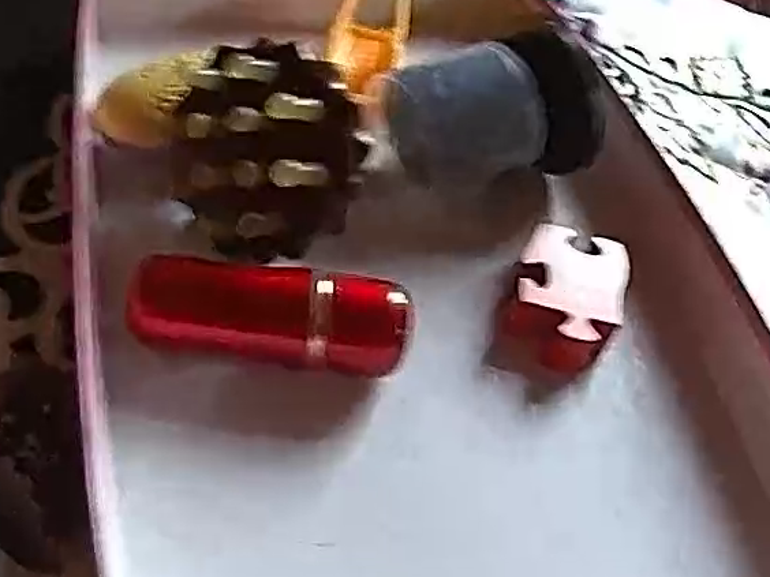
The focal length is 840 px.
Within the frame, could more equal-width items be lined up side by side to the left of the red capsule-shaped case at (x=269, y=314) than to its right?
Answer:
no
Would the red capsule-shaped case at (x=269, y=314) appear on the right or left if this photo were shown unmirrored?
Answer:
left
